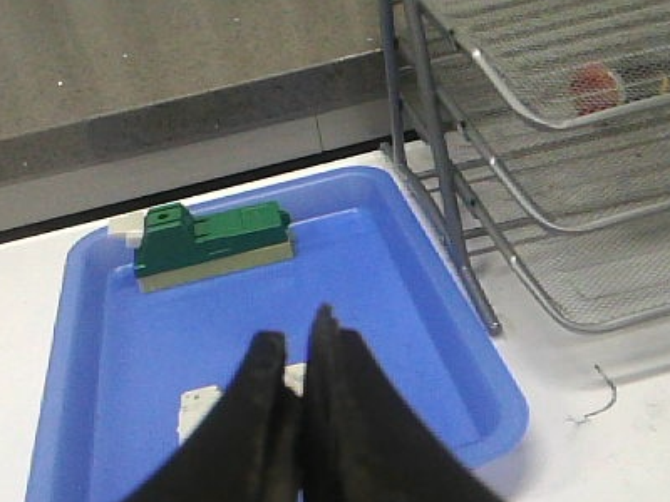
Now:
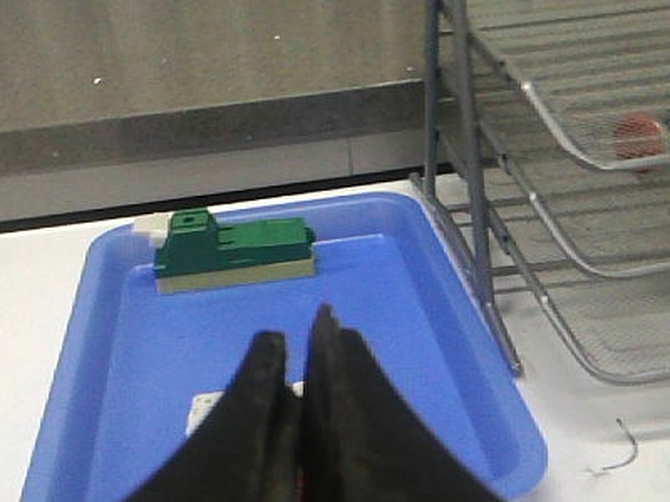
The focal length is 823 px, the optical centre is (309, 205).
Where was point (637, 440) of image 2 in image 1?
[615, 384]
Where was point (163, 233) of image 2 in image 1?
[139, 233]
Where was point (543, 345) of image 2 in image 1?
[522, 303]
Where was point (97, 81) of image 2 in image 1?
[61, 83]
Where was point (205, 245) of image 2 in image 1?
[182, 240]
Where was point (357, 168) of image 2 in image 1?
[328, 143]
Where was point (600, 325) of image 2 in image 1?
[575, 277]
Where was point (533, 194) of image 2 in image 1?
[493, 159]
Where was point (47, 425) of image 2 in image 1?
[41, 436]
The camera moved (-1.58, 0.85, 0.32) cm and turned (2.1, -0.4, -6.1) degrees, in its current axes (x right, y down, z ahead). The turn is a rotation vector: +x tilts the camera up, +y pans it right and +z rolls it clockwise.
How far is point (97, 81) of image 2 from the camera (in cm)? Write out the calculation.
Match in image 1: (61, 83)
Lens distortion: small
Corrected for the turn = (61, 83) rotated by (-2.1, 0.4, 6.1) degrees = (81, 89)
Parallax in x = 81 - 97 = -16 px
Pixels from centre = 81 - 309 = -228 px
Depth = (focal length * move right - pixels from centre * move ahead) / parallax = (823 * (-1.58) - (-228) * 0.32) / (-16) = (-1300.34 - (-72.96)) / (-16) = -1227.38 / (-16) = 76.7 cm
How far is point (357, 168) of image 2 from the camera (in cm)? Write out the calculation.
Match in image 1: (328, 143)
Lens distortion: small
Corrected for the turn = (328, 143) rotated by (-2.1, 0.4, 6.1) degrees = (339, 176)
Parallax in x = 339 - 357 = -18 px
Pixels from centre = 339 - 309 = 30 px
Depth = (focal length * move right - pixels from centre * move ahead) / parallax = (823 * (-1.58) - 30 * 0.32) / (-18) = (-1300.34 - 9.6) / (-18) = -1309.94 / (-18) = 72.8 cm
